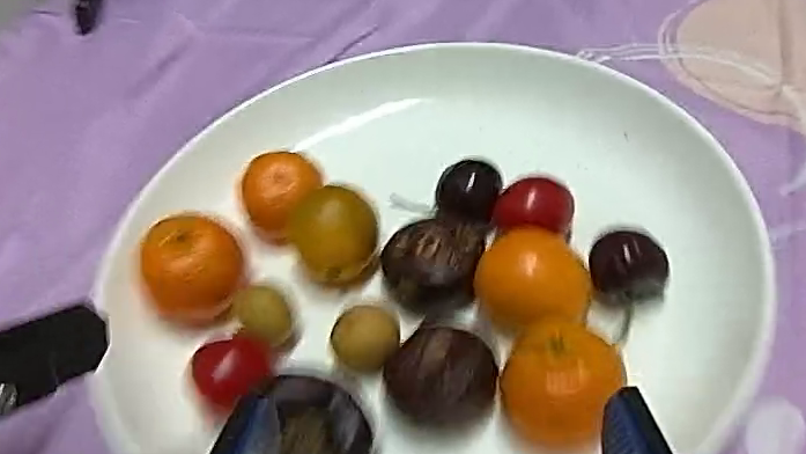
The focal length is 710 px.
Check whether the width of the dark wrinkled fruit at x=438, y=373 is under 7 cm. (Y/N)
Y
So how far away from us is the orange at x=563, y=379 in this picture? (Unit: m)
It's about 0.205 m away.
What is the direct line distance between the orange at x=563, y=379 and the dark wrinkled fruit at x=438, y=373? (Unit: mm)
It's about 41 mm.
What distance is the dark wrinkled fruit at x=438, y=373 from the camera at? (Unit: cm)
Around 22.3 cm.
